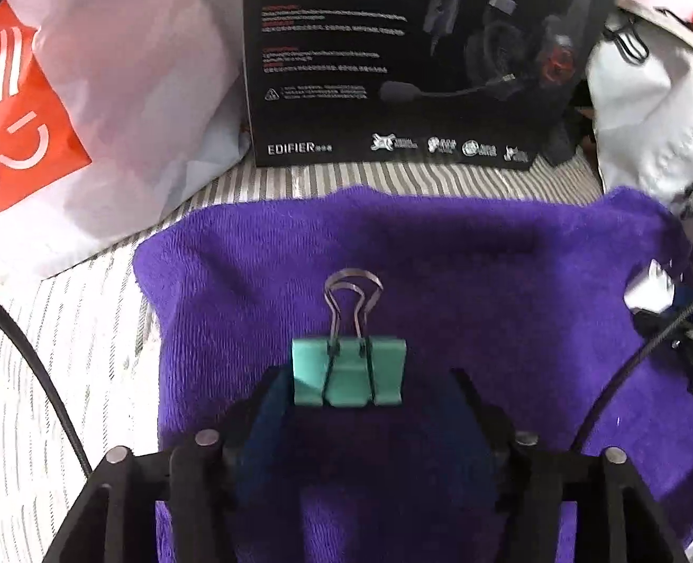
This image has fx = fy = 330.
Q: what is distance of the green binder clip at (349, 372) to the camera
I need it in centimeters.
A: 11.4 centimeters
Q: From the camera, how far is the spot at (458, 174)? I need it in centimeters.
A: 20.8 centimeters
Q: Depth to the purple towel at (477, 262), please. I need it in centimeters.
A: 15.4 centimeters
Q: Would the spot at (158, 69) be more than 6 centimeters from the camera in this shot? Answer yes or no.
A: Yes
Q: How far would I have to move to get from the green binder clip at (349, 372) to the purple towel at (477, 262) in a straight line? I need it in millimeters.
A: 87 millimeters
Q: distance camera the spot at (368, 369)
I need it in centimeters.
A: 11.4 centimeters
